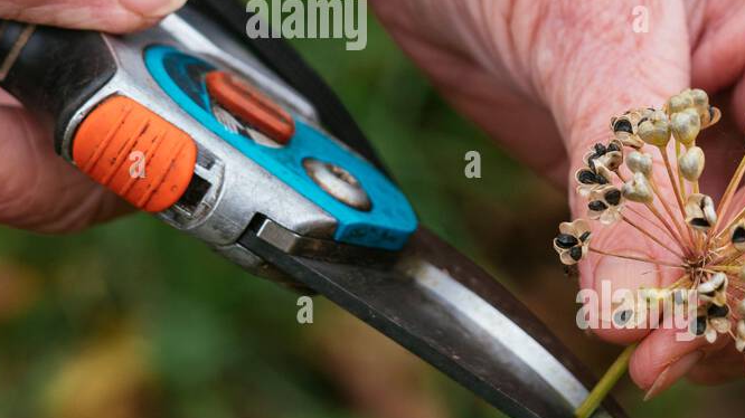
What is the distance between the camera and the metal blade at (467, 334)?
Close to 444 millimetres.

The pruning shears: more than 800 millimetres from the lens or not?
No

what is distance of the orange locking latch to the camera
The depth is 430 millimetres.

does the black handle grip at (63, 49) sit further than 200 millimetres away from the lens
Yes

